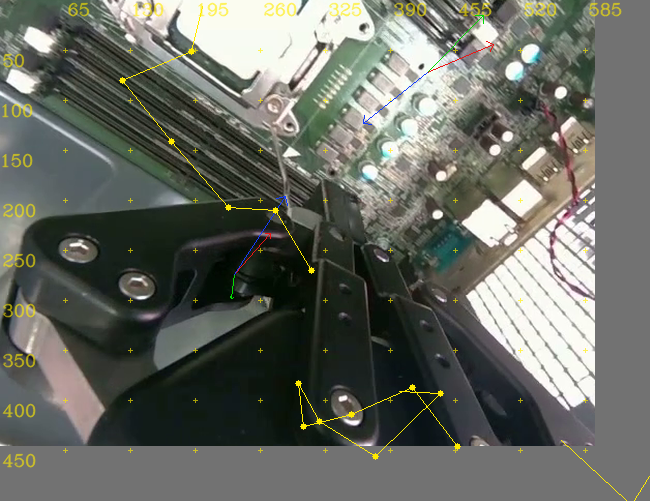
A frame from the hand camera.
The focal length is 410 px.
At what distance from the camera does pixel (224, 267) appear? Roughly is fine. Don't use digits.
Eleven centimetres.
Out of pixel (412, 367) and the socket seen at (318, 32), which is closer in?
Pixel (412, 367).
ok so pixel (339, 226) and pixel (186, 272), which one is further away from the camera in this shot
Pixel (339, 226).
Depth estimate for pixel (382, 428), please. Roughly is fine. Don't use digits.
Seven centimetres.
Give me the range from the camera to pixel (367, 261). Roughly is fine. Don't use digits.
Twelve centimetres.
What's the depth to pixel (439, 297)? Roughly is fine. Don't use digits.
Twelve centimetres.
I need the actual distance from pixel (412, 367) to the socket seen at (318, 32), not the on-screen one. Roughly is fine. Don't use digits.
Fifteen centimetres.
